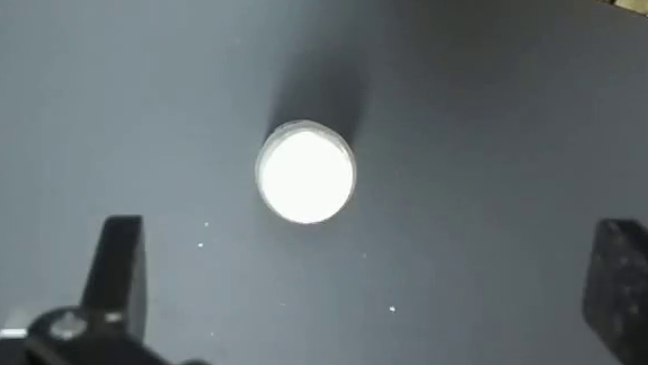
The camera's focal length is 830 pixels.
the depth at the point at (357, 45)? Use a full sentence. -> The distance from the camera to the point at (357, 45) is 0.490 m.
So how far away from us is the point at (486, 332) in this picture? Use a full sentence. -> The point at (486, 332) is at a depth of 0.516 m.
Please tell me the depth of the point at (230, 243) as seen from the camera. Use a full sentence. -> In camera coordinates, the point at (230, 243) has a depth of 0.500 m.
Tell me how far into the scene the point at (500, 347) sits, measured from the camera. Use a full sentence. -> The scene depth at the point at (500, 347) is 0.518 m.
